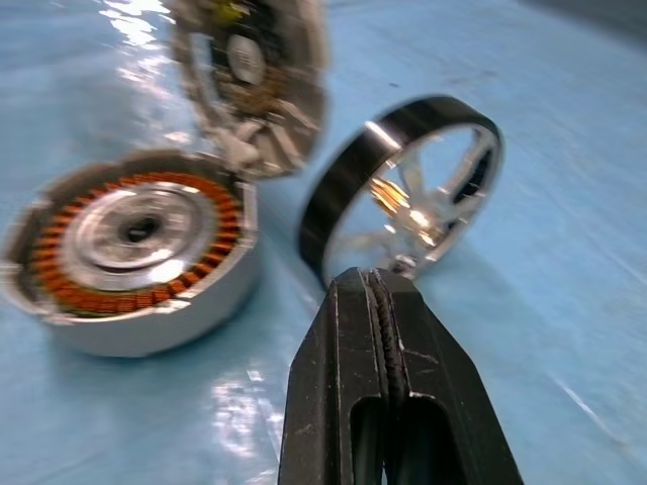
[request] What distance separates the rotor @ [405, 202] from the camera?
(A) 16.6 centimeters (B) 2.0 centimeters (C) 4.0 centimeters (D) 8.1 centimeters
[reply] A
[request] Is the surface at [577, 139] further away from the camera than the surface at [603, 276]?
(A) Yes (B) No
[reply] A
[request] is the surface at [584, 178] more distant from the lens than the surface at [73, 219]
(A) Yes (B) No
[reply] A
